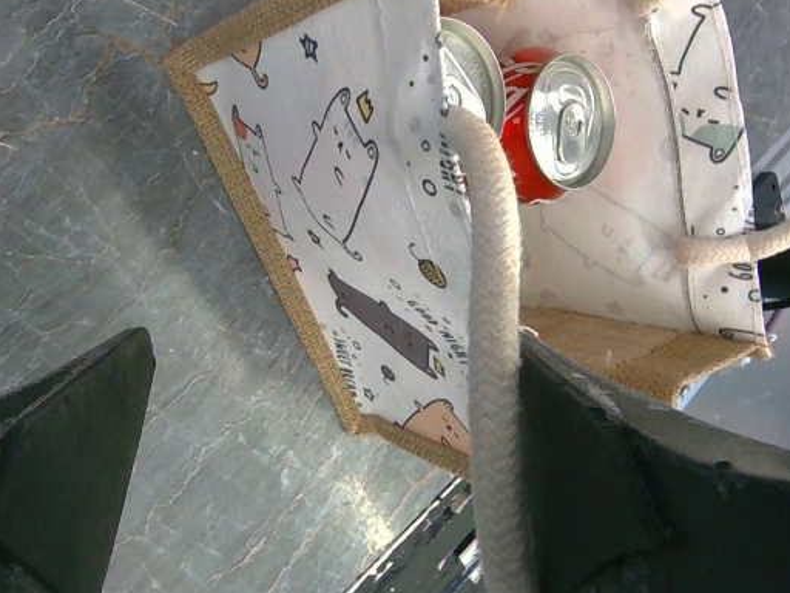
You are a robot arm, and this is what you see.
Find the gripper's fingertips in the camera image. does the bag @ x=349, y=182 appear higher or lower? In the camera image, the bag @ x=349, y=182 appears higher than the gripper's fingertips.
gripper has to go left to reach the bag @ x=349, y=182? no
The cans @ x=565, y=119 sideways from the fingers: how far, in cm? Measured left/right from the fingertips, the cans @ x=565, y=119 sits 9.6 centimetres to the right.
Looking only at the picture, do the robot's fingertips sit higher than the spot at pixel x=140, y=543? Yes.
